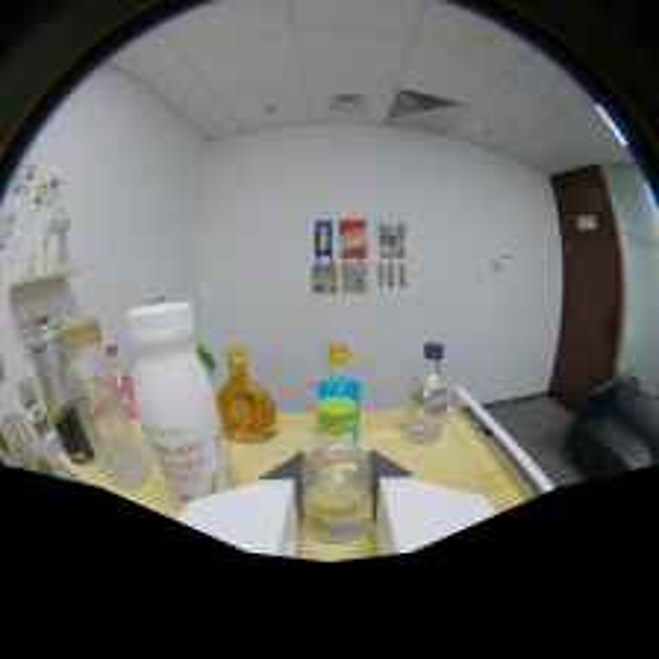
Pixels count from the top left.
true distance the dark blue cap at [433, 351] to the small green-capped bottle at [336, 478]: 15 cm
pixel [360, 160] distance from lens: 167 cm
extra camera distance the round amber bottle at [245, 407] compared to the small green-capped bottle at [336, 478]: 12 cm
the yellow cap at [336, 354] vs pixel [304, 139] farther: pixel [304, 139]
